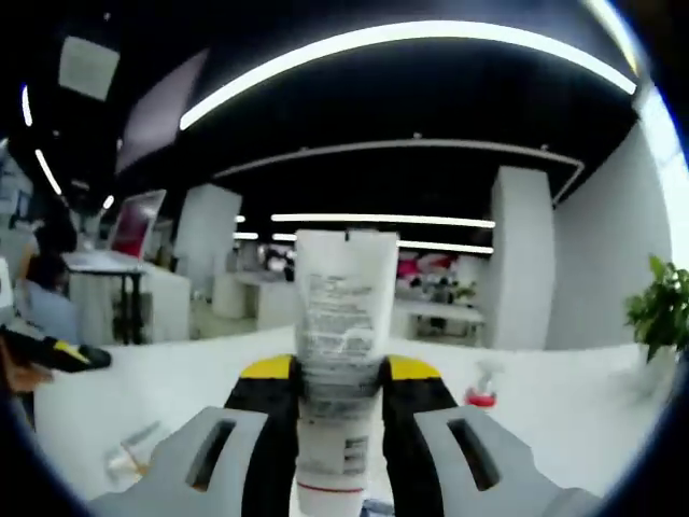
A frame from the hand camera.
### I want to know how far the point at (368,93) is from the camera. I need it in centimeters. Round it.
190cm

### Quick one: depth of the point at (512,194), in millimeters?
2121mm

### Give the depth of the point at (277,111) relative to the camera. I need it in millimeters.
2328mm

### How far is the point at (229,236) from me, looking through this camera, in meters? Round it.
3.91m

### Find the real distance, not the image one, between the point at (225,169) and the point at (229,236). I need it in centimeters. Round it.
131cm

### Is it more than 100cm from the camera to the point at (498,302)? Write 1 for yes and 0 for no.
1

